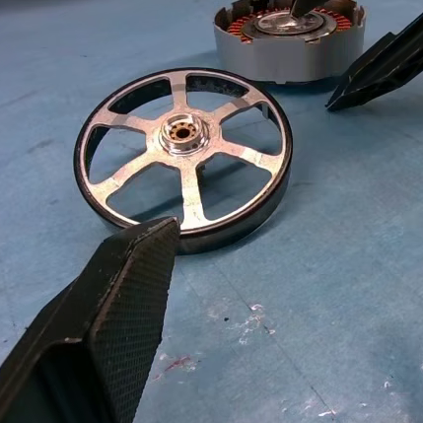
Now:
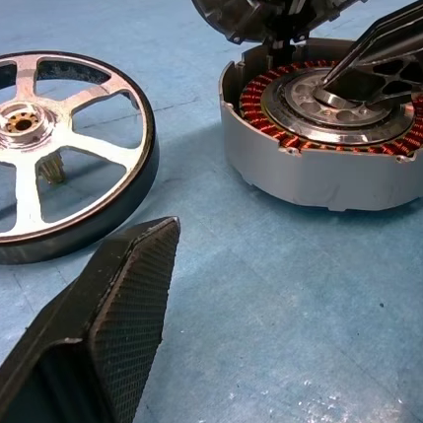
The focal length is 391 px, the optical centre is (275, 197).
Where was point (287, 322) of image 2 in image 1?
out of view
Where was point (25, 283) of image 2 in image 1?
[186, 272]
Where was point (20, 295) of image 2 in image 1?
[184, 282]
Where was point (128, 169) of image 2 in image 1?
[273, 173]
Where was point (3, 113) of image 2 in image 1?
[168, 123]
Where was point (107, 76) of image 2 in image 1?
[246, 89]
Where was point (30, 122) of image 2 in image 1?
[188, 131]
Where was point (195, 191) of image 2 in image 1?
[323, 195]
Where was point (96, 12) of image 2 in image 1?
[203, 27]
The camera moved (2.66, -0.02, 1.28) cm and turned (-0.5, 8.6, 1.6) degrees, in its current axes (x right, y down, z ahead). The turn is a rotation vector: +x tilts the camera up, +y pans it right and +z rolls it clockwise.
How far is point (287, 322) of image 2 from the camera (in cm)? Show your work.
In image 1: out of view, so can't triangulate
Estimated depth ≈ 11.3 cm
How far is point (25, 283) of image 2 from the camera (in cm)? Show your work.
In image 1: (186, 272)
Lens distortion: too large to triangulate
Estimated depth ≈ 11.9 cm
